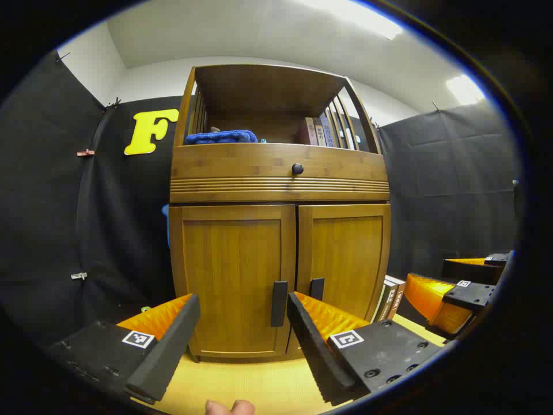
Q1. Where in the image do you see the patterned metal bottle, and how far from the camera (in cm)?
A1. not in view

Q2. Check whether the camera can see a wooden shoe cabinet.
A2. yep

Q3. At which pixel can you see a dark vertical handle, and how far away, in cm?
A3. [279, 304], 35.4 centimetres

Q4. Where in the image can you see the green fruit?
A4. no green fruit visible

